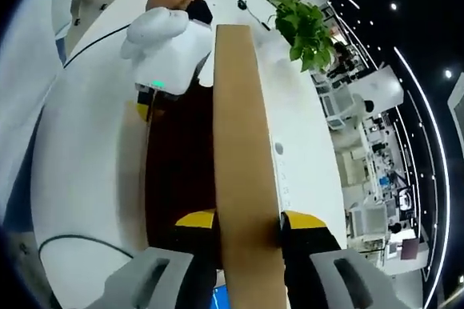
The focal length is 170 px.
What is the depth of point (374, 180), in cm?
246.0
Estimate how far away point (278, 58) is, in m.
0.709
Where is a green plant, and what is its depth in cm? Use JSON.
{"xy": [301, 22], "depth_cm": 50.8}
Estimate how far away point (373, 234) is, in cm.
139.1
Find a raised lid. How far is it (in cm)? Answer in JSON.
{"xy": [239, 126], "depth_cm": 12.4}
